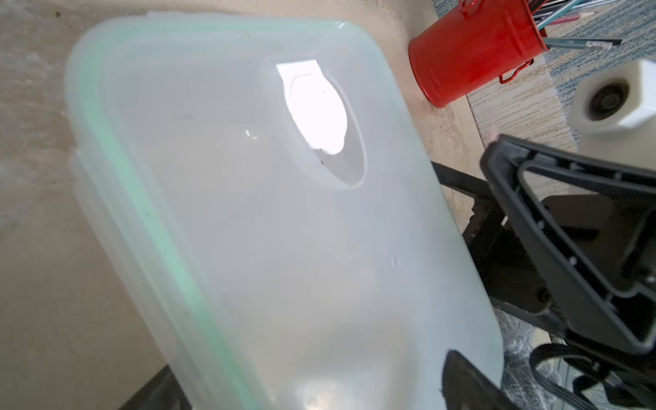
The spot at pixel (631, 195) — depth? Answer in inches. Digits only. 4.5
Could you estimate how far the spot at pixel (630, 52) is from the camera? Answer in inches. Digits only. 14.5
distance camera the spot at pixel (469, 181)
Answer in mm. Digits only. 153
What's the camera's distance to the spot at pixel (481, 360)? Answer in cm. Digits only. 18.8
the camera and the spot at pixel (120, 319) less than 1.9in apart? nope
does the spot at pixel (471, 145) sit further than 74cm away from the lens nope
